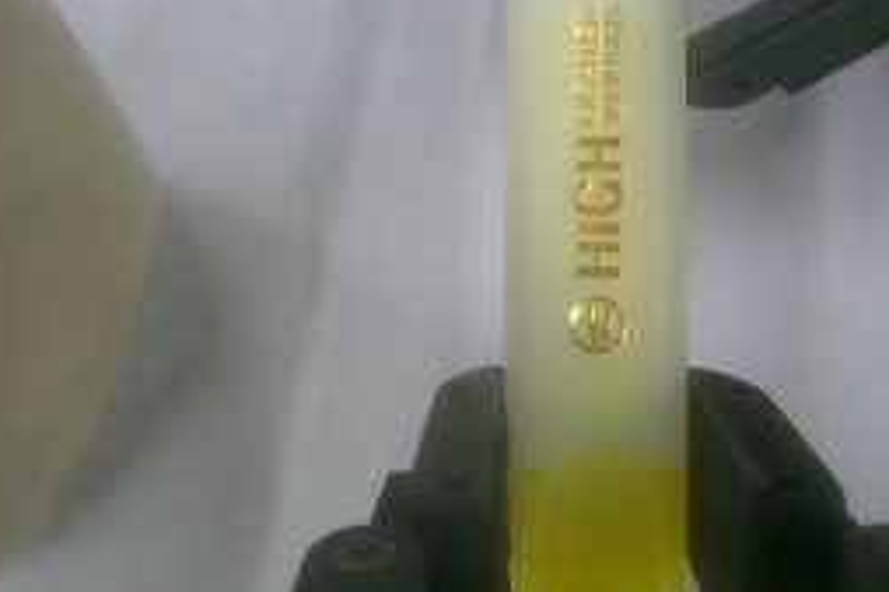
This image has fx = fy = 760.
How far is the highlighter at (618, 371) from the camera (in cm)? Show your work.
True size: about 2.0 cm
Edge pixels: (509, 371), (684, 371)
Size in pixels = 684 - 509 = 175 px
Depth = focal length * true size / size in pixels = 760 * 2.0 / 175 = 8.7 cm
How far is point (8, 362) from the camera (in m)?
0.094
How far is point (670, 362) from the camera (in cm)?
8.6
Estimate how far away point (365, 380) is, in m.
0.143
